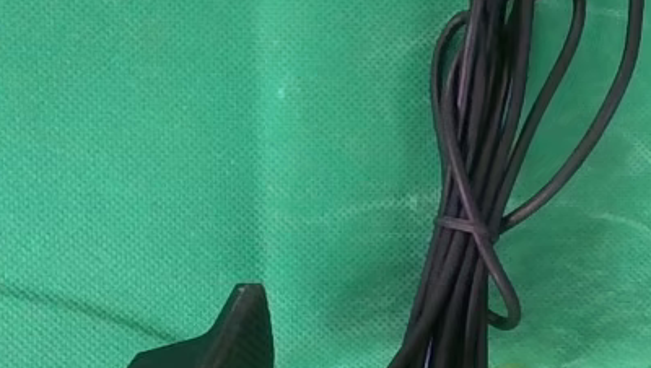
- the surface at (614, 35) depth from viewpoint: 17.5 centimetres
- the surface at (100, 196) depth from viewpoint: 16.9 centimetres
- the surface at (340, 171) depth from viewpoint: 17.1 centimetres
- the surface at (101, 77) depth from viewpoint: 16.9 centimetres
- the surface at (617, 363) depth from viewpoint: 17.5 centimetres
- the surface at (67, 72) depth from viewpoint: 16.9 centimetres
